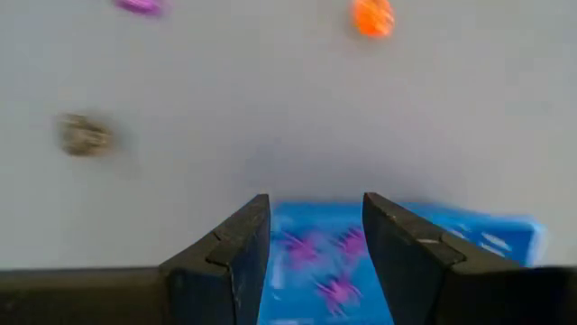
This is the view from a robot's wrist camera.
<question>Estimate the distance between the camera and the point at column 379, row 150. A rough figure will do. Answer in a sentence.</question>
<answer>The depth is 19 centimeters.</answer>
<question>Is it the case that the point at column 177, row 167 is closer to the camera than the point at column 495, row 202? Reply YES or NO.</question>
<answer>YES</answer>
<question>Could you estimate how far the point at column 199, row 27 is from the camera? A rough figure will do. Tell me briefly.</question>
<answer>Around 16 centimeters.</answer>
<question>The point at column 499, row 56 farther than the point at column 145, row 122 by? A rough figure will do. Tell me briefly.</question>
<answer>Estimated 3 centimeters.</answer>
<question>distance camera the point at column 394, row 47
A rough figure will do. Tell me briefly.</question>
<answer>About 18 centimeters from the camera.</answer>
